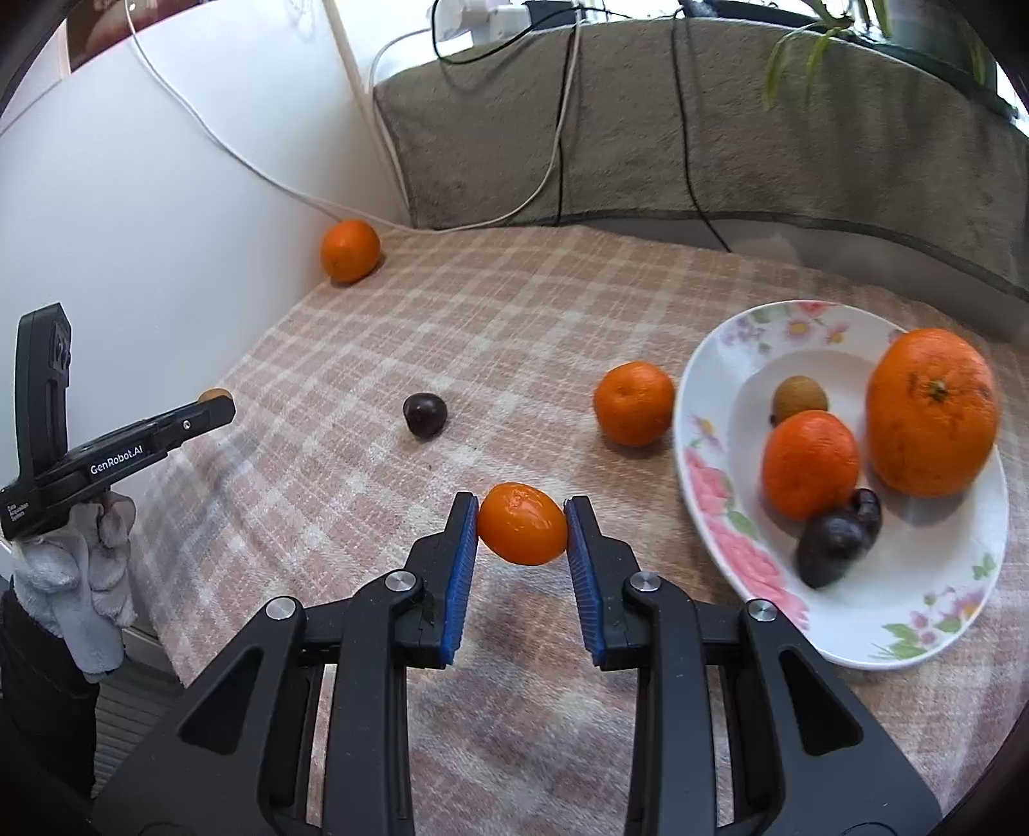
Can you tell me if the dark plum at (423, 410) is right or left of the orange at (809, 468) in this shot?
Left
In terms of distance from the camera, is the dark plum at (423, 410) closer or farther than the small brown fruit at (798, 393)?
Farther
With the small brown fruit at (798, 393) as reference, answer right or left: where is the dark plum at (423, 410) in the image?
Left
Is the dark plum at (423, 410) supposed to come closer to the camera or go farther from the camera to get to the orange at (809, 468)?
Closer
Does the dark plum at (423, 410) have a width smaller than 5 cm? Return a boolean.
True
